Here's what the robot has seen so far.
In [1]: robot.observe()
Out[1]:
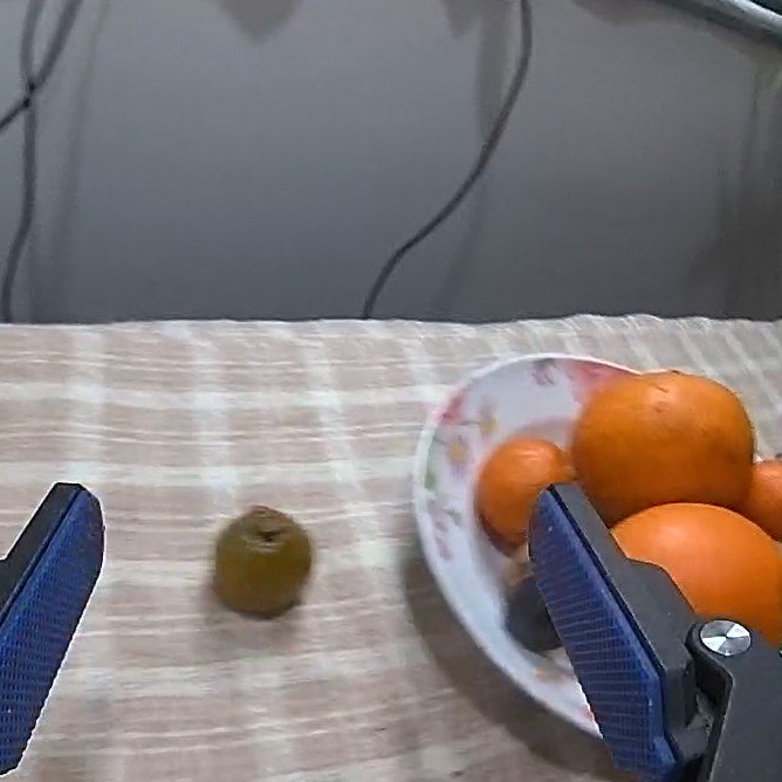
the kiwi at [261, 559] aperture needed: 3.0 centimetres
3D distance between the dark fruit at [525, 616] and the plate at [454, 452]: 7.0 centimetres
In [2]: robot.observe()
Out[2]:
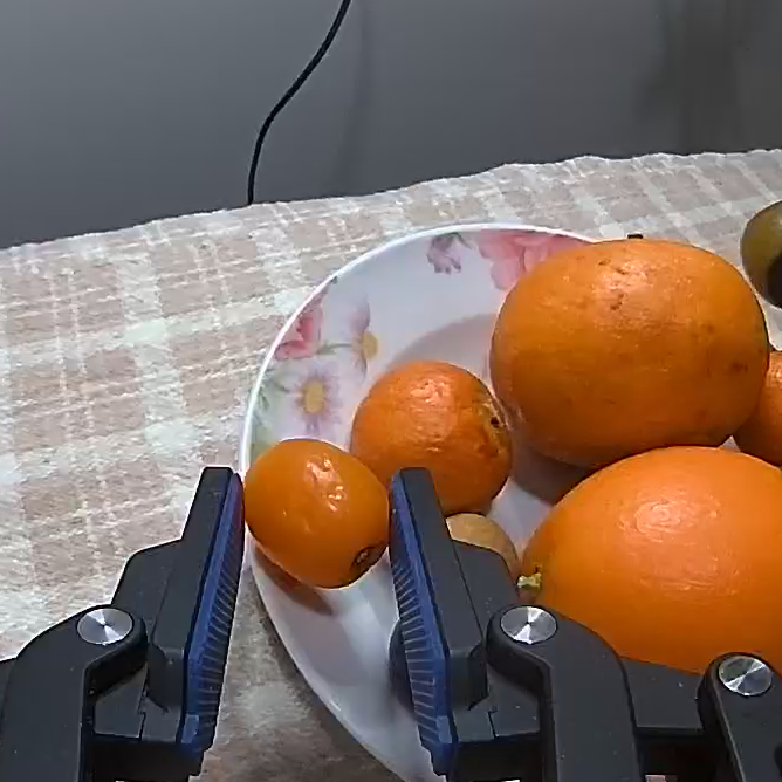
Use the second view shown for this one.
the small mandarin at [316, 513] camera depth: 11.4 centimetres
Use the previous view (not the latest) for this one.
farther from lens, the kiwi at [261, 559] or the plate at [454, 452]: the plate
